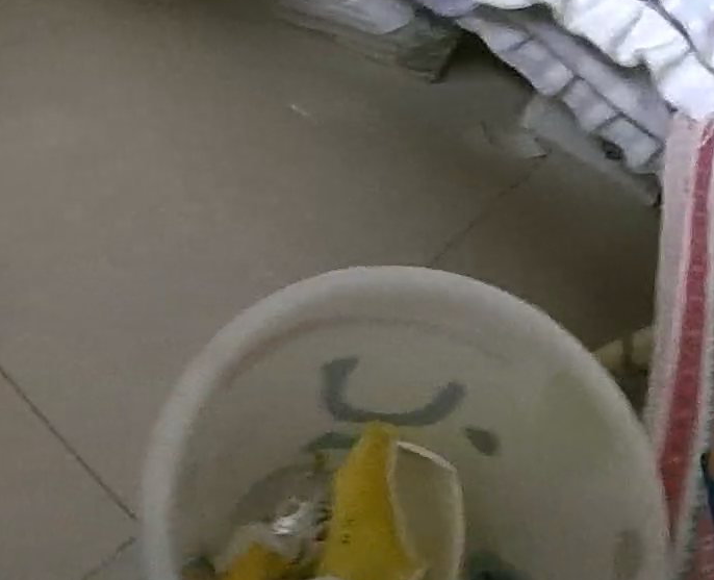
Depth reading at the point at (388, 508)?
Somewhere near 28.2 centimetres.
How far would I have to move to get from the point at (453, 419) to the point at (540, 152) in a straight line?
65.3 centimetres
If you measured from the camera, would the point at (562, 119) or the point at (277, 349) be closer?
The point at (277, 349) is the nearer one.
How far from the point at (222, 456) is the point at (304, 435)?
Around 7.4 centimetres.
Quick one: depth of the point at (222, 456)?
Estimated at 24.3 centimetres.
depth check: the point at (304, 435) vs the point at (540, 152), which is farther
The point at (540, 152) is the farther one.
Guess how far the point at (453, 419) is from the lens.
Somewhere near 30.1 centimetres.
Q: distance between the point at (562, 119) and the point at (277, 349)?
That's roughly 73.4 centimetres.
